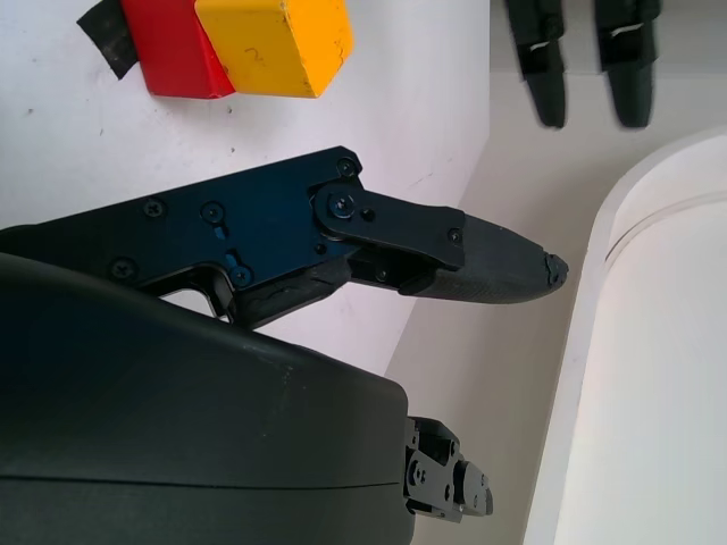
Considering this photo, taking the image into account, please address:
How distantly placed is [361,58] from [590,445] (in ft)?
1.828

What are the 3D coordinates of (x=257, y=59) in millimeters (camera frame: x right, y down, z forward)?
(-54, -100, 208)

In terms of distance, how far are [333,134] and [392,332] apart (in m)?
0.371

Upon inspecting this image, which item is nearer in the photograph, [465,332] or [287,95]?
[287,95]

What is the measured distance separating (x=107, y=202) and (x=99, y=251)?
19.4cm

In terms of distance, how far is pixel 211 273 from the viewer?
81 millimetres

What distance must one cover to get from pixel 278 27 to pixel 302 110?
0.182m

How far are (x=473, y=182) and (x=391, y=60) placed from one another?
0.439 meters

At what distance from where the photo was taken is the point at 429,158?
671mm

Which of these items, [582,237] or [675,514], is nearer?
[675,514]

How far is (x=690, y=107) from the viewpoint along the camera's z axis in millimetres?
839

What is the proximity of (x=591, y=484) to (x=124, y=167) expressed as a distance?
0.628 meters

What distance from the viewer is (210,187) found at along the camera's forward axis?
8.0 centimetres

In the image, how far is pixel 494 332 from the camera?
713 millimetres

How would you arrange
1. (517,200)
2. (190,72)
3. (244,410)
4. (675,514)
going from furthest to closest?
(517,200) > (675,514) > (190,72) > (244,410)

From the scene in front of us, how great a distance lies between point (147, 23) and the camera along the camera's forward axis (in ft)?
0.700

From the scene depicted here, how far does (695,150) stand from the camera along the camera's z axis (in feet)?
2.211

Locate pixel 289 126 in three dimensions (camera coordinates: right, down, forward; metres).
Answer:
(-0.067, -0.118, 0.357)

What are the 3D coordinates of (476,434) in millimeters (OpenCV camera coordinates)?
(150, 233, 648)

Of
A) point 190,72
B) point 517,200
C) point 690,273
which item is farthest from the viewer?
point 517,200

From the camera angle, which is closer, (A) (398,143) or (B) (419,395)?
(A) (398,143)

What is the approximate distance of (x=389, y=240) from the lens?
3.63 inches

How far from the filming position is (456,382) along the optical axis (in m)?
0.690
